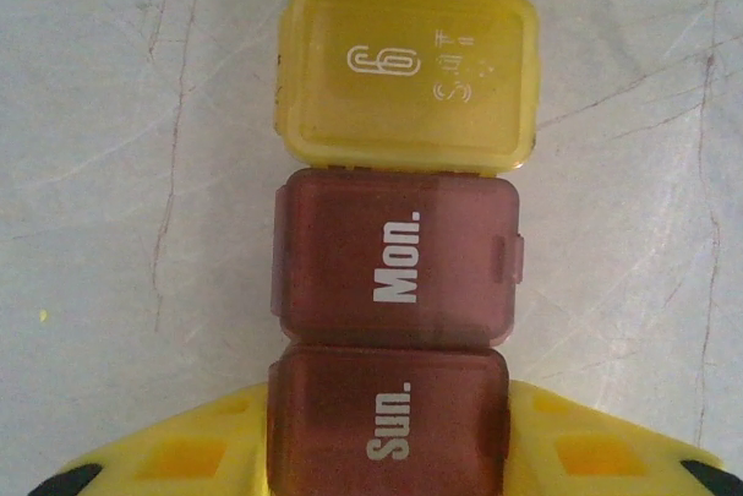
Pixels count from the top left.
Query: how far to strafe and how far to raise or lower to aim at the pill box at (393, 259)
Use a full sentence.
Result: Aligning the claw with the pill box at (393, 259) in the tool frame takes 0.1 cm right and 3.5 cm up.
Query: In this picture, how far from the camera is the pill box at (393, 259)? Use a full sentence.
Result: Judging by eye, the pill box at (393, 259) is 7.6 cm from the camera.
